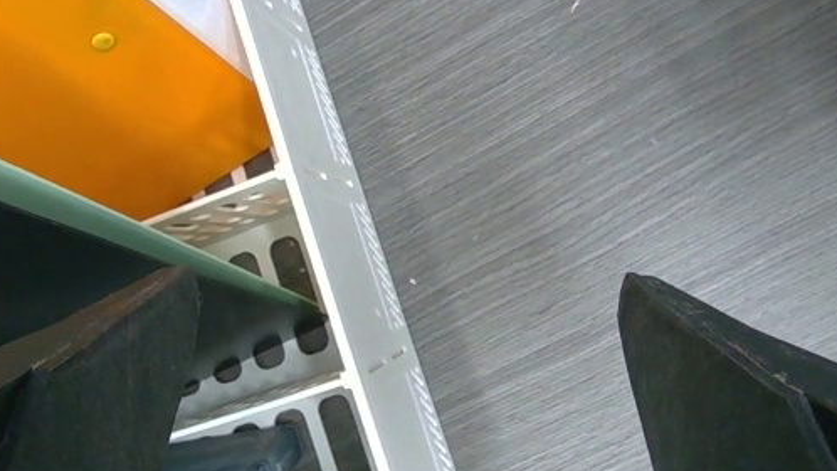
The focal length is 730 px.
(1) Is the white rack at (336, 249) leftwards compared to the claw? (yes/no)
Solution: yes
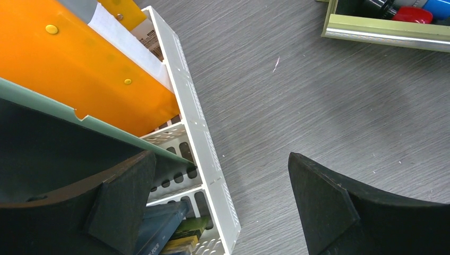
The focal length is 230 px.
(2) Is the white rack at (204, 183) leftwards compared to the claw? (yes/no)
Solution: yes
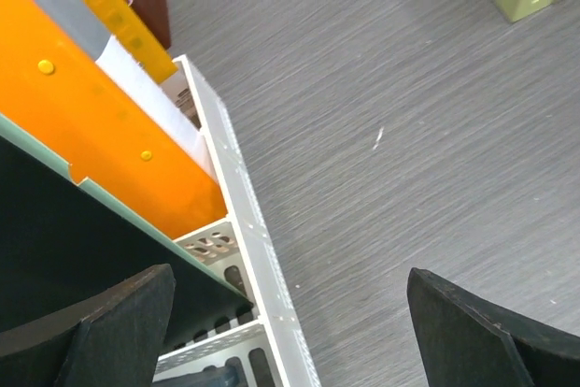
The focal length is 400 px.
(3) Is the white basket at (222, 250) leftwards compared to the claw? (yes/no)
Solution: yes
